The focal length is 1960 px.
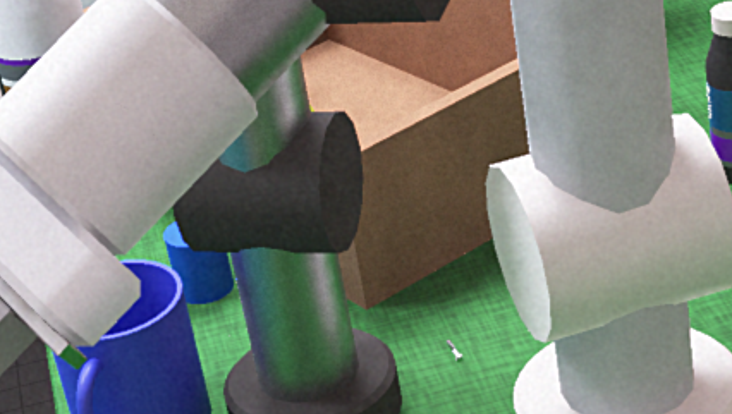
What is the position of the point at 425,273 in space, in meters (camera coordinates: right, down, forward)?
(0.042, 0.048, 1.398)

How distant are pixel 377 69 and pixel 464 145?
1.055ft

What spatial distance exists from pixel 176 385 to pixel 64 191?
54.7cm

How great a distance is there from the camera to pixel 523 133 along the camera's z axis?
1.414 metres

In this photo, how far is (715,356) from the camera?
1.205 metres

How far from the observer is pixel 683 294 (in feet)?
3.681

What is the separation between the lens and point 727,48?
1390 mm

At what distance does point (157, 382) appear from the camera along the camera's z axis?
1235 mm

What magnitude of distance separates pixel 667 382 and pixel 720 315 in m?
0.162

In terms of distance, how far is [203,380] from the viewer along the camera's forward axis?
1281mm

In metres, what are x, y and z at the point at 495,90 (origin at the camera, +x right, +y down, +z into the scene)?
(0.092, -0.082, 1.383)

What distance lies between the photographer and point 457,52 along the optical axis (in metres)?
1.598

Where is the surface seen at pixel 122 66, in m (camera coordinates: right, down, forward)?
(-0.089, -0.052, 0.717)

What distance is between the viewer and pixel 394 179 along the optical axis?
135.0 cm

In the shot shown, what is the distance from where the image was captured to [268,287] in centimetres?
118.8
